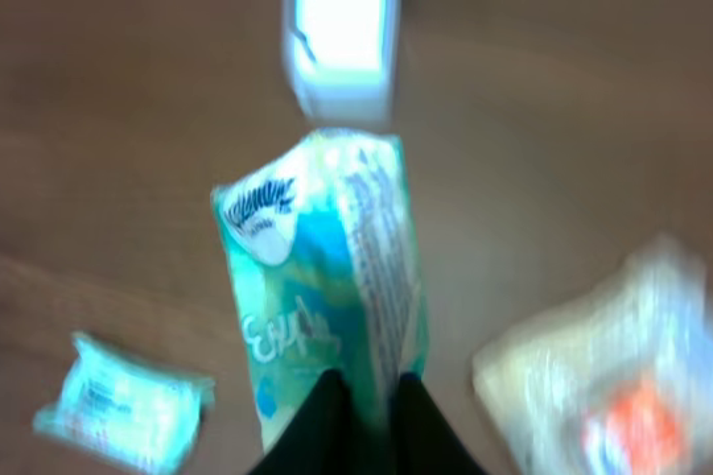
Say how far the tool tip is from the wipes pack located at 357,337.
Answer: approx. 0.019 m
